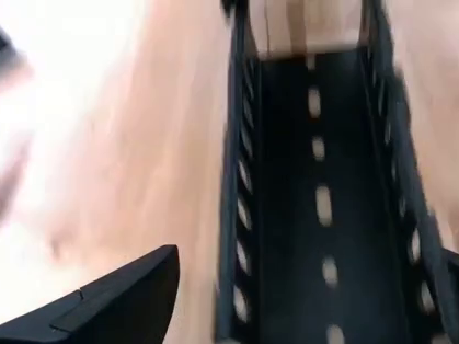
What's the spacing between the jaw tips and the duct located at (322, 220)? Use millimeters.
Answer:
about 24 millimeters
